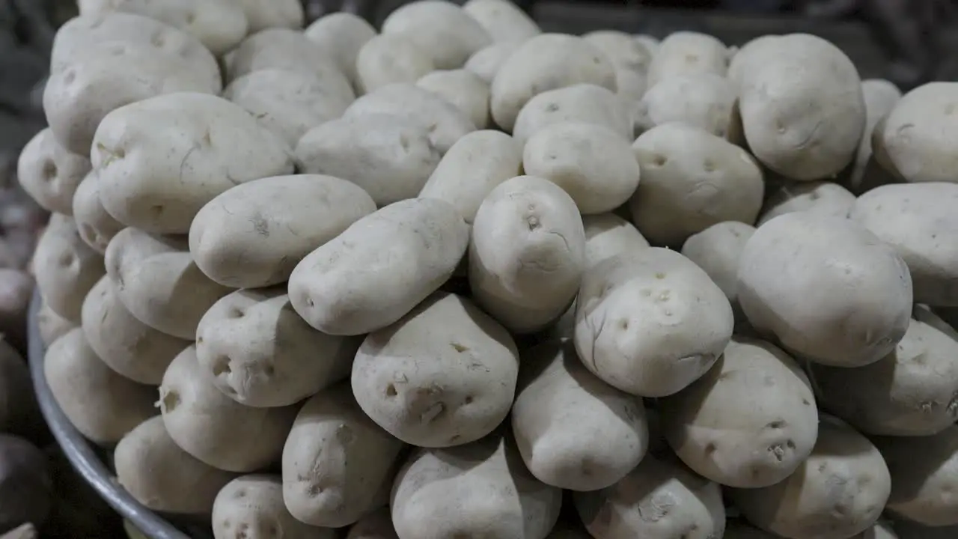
<question>Width across the potato seen at (182, 156), please. Report lengths in millimeters. Leave out the unit.</question>
<answer>72</answer>
<question>The round potato seen at (272, 226): how long? Report lengths in millimeters. Leave out the unit.</question>
<answer>92</answer>
<question>Find the true width of the round potato seen at (272, 226). Report lengths in millimeters. Leave out the unit.</question>
<answer>52</answer>
<question>I need the actual distance from the potato seen at (182, 156) to the round potato seen at (272, 226), not the on-screen one. Report lengths in millimeters. Leave out the unit.</question>
<answer>73</answer>
